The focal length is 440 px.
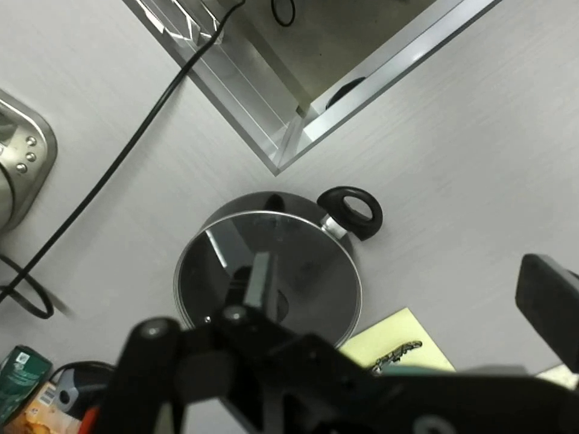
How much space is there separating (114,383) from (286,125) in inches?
35.21

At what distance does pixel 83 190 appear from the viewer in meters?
0.66

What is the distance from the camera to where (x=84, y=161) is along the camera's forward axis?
2.105 feet

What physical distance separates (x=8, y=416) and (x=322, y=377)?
793 millimetres

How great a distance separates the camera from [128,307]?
753 millimetres

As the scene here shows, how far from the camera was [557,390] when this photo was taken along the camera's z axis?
8.8cm

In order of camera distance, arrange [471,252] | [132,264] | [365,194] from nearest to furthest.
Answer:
[365,194] < [471,252] < [132,264]

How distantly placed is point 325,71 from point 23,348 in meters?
1.09

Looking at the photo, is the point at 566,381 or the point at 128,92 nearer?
the point at 128,92

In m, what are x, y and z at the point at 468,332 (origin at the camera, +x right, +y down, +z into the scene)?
(0.289, 0.186, 0.698)

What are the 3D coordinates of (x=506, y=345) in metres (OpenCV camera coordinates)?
(0.353, 0.209, 0.700)

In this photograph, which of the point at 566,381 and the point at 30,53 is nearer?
the point at 30,53

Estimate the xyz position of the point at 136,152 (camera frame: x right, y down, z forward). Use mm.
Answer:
(-214, -91, 636)

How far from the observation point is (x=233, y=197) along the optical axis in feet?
2.12

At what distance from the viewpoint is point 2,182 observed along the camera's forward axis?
0.60m

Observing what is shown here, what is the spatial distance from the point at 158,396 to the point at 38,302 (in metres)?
0.74

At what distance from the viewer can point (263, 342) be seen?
10.4cm

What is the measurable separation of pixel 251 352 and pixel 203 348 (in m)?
0.02

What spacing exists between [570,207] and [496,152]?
138 millimetres

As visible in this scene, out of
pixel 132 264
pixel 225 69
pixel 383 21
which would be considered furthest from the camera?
pixel 383 21

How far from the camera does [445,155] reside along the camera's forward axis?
23.33 inches

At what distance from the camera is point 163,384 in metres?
0.09

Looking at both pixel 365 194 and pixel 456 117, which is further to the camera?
pixel 456 117
